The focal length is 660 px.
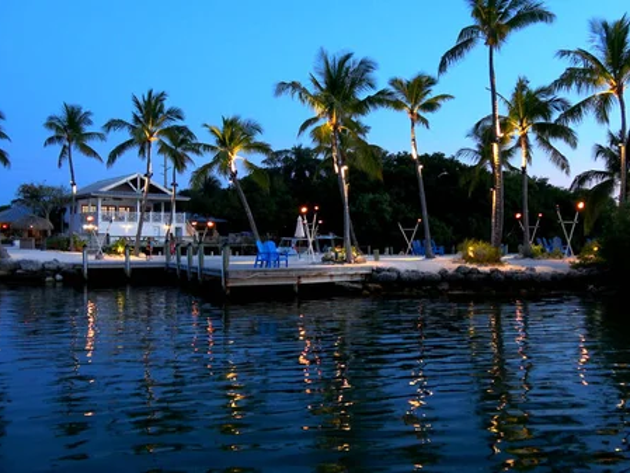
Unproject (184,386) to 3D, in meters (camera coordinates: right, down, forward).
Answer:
(-1.81, 2.08, 9.23)

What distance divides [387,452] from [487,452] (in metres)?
0.93

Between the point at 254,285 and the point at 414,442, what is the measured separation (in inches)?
724

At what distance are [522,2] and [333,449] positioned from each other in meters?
25.4

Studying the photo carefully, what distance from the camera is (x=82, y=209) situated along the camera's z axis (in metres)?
53.0

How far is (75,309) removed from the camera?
20.4m

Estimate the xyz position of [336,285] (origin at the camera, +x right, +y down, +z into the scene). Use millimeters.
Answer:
(829, 1924, 25801)

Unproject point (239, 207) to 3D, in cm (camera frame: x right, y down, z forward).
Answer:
(-643, -251, 5646)

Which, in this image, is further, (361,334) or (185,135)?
(185,135)

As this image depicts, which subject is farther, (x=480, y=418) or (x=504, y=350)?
(x=504, y=350)

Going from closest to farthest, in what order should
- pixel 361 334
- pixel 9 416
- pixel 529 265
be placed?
pixel 9 416, pixel 361 334, pixel 529 265

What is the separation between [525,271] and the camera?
2518cm

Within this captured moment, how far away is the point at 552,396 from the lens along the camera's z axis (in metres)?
8.20

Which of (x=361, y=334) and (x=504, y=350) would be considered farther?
(x=361, y=334)

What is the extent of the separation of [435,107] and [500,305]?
15.5 metres

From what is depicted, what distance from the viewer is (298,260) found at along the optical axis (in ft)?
107

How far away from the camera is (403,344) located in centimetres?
1277

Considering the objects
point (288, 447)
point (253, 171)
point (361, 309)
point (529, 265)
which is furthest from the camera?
point (253, 171)

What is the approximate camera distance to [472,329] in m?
14.9

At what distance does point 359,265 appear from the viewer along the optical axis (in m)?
25.0

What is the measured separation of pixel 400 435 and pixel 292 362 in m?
4.53

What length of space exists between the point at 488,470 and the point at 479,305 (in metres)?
15.0

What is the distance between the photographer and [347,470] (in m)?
5.69
